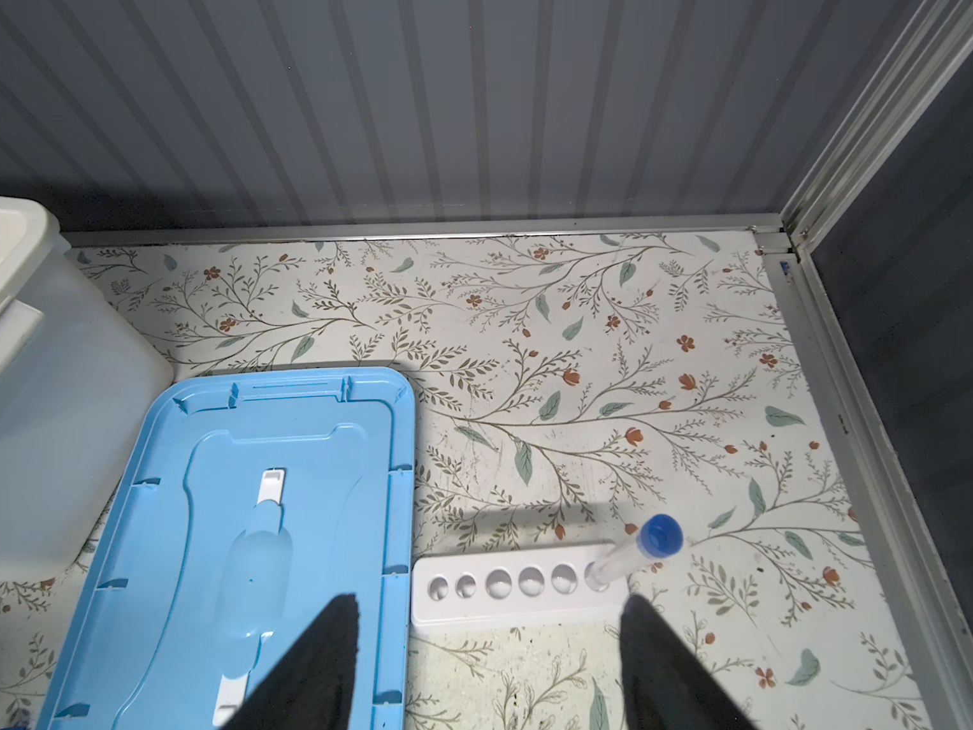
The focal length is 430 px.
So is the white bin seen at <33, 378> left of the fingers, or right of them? left
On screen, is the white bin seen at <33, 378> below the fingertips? no
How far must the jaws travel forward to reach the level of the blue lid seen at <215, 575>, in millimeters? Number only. 172
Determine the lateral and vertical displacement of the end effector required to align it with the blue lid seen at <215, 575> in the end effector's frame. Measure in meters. left 0.209; down 0.194
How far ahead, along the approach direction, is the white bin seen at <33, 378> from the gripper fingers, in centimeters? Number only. 19.9
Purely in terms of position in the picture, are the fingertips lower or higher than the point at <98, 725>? higher
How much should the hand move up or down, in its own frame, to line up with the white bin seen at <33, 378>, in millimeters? down 46
